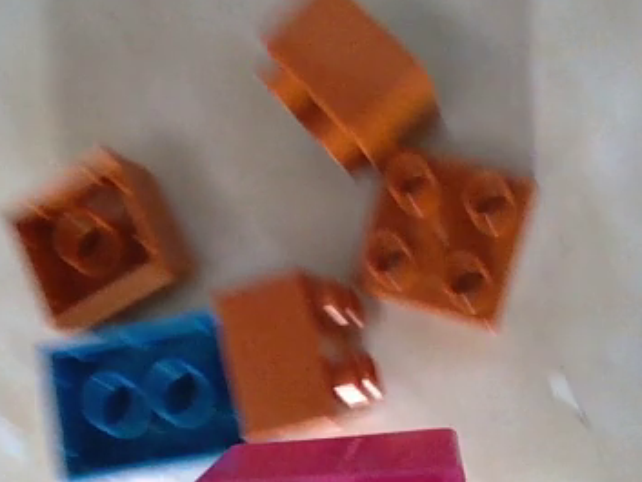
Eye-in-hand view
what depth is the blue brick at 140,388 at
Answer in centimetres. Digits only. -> 16.1
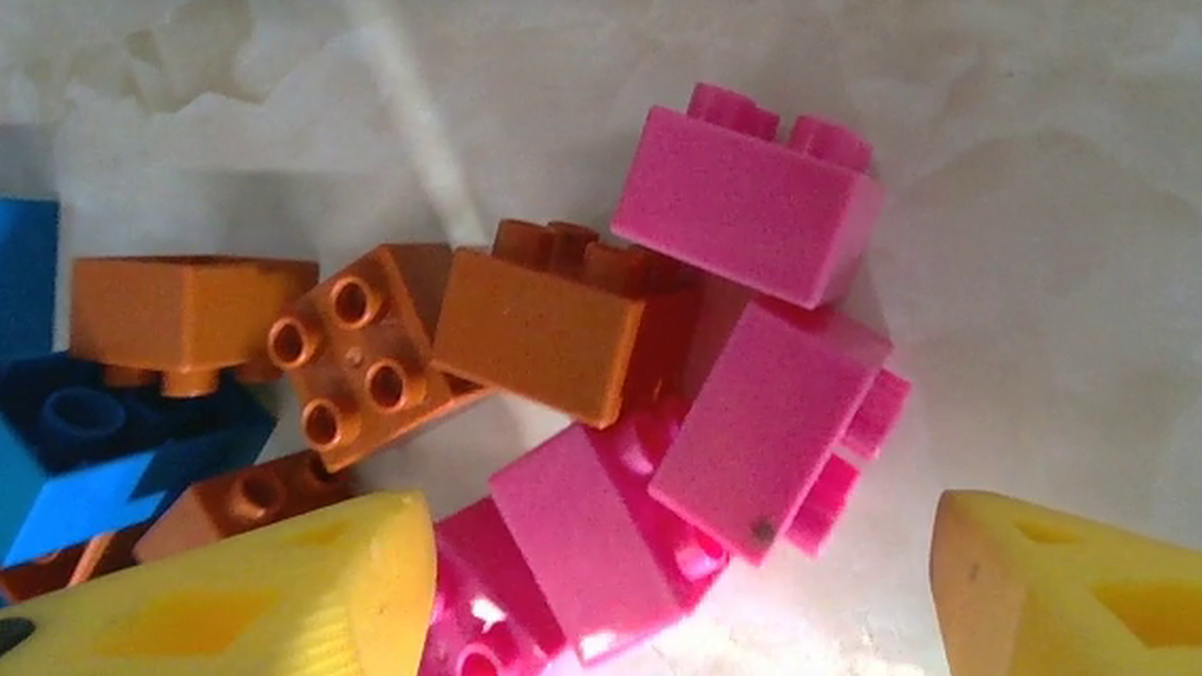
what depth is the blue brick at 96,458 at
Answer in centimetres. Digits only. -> 14.5
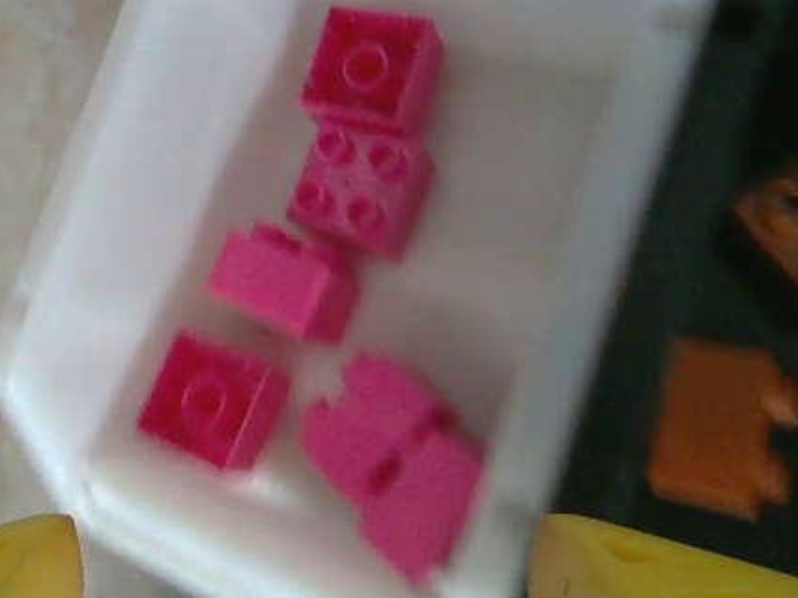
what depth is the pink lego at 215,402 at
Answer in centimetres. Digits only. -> 20.4
